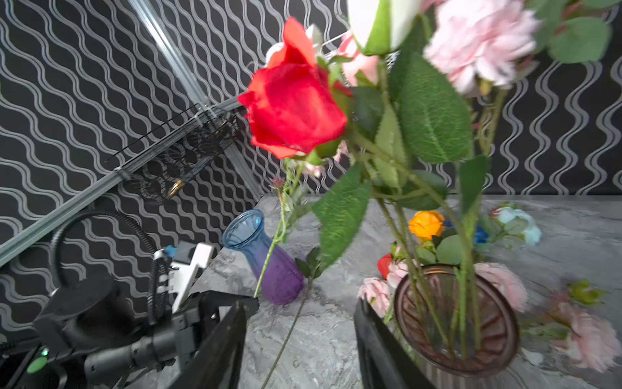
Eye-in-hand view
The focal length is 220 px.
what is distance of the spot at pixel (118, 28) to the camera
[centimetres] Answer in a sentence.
The spot at pixel (118, 28) lies at roughly 64.0 cm from the camera.
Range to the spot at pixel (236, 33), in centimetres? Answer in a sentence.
The z-distance from the camera to the spot at pixel (236, 33) is 61.6 cm.
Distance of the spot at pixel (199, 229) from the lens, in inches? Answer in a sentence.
Measured from the camera, the spot at pixel (199, 229) is 32.4 in away.
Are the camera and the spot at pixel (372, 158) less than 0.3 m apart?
yes
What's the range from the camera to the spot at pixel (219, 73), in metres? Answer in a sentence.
From where the picture was taken, the spot at pixel (219, 73) is about 0.726 m away.
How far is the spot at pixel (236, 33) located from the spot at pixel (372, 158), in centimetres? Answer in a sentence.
The distance of the spot at pixel (236, 33) from the spot at pixel (372, 158) is about 65.8 cm.
